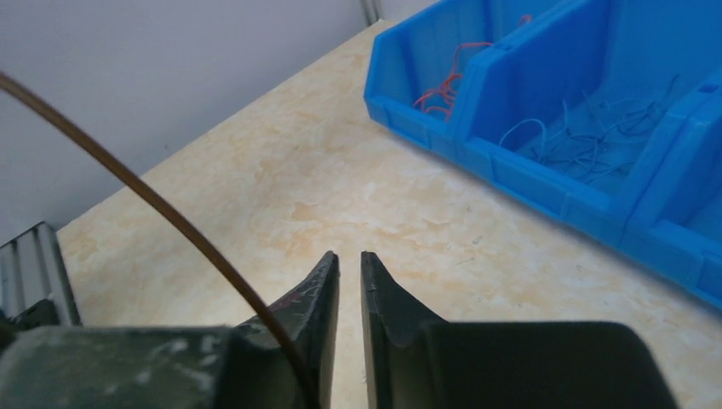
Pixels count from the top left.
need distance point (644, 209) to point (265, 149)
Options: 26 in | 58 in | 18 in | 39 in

18 in

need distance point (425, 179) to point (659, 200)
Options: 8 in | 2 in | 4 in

8 in

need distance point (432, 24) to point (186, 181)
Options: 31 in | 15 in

15 in

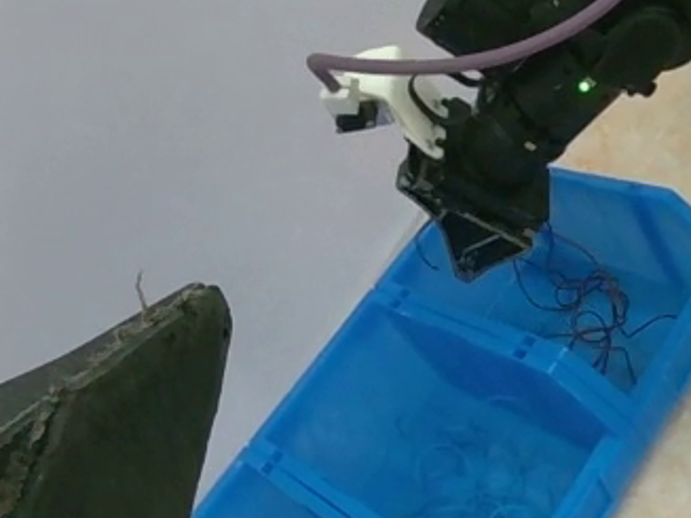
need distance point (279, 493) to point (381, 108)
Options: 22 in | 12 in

12 in

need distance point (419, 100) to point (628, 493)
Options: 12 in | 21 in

12 in

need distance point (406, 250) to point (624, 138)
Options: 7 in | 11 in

11 in

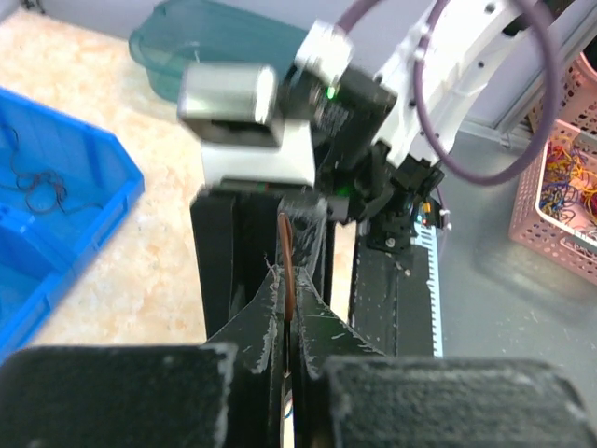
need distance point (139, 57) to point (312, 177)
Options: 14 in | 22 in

22 in

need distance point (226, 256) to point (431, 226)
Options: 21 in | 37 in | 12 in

21 in

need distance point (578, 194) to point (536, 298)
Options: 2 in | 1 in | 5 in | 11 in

11 in

